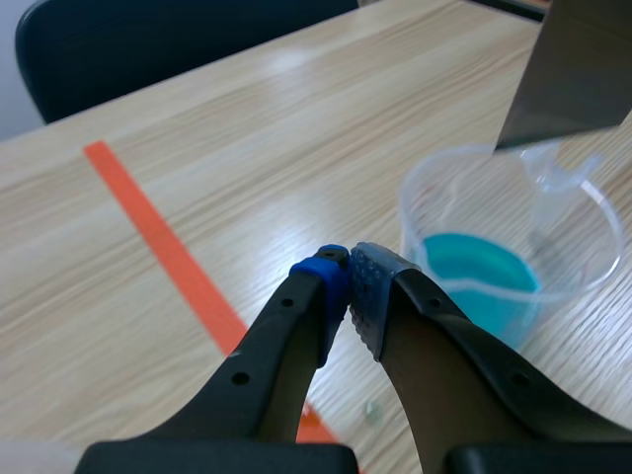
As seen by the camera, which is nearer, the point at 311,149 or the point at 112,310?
the point at 112,310

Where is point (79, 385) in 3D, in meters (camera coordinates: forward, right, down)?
(0.215, -0.134, 0.079)

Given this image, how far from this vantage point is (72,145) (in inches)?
14.18

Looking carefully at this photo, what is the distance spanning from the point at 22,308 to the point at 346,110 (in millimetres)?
309

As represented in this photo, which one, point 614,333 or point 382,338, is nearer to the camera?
point 382,338

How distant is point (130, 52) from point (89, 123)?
0.374 feet

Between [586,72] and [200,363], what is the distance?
0.22 m

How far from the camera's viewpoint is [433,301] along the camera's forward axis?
0.09 meters

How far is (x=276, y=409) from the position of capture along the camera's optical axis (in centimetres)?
6.8

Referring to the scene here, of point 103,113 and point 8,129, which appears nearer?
point 103,113

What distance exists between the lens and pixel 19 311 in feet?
0.81

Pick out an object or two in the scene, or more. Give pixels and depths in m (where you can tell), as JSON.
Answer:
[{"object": "beaker", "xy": [425, 197]}, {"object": "strip", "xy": [573, 69], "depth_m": 0.104}]

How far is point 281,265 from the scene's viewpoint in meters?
0.26

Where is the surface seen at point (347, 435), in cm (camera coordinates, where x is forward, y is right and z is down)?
(19.4, 1.4, 9.6)

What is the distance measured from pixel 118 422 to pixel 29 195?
0.22 m

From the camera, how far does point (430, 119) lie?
0.37 m

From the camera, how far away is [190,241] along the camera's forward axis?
0.917 ft

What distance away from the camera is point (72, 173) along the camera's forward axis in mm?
334
